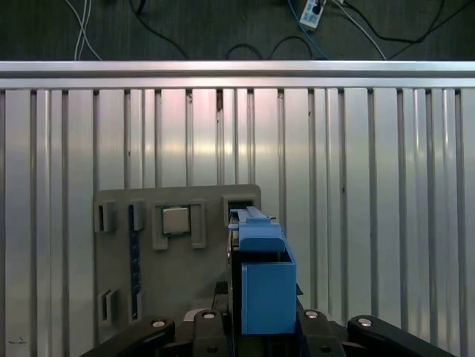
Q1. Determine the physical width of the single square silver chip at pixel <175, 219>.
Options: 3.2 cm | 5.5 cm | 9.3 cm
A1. 3.2 cm

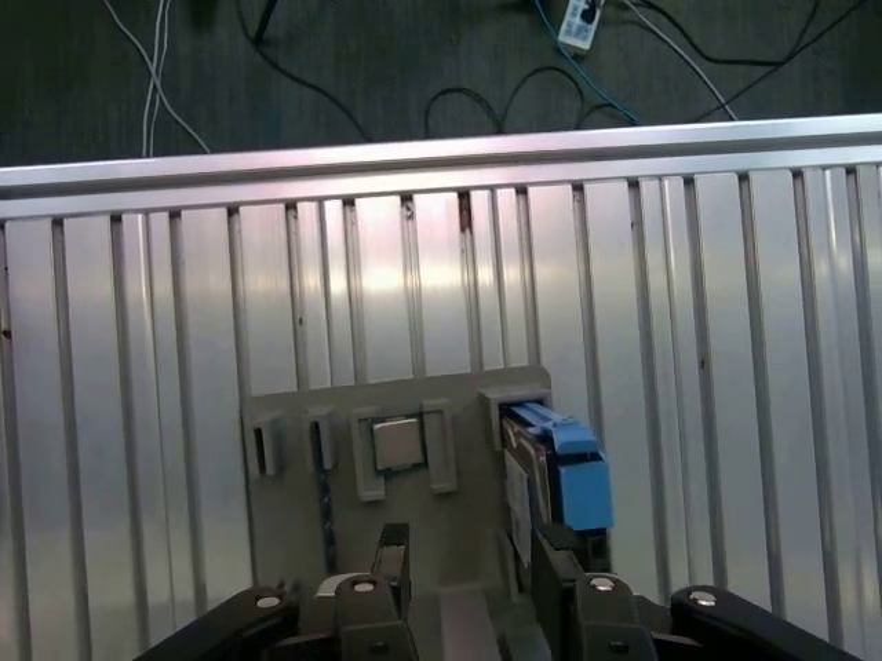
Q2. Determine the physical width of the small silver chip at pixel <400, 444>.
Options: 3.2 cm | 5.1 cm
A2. 3.2 cm

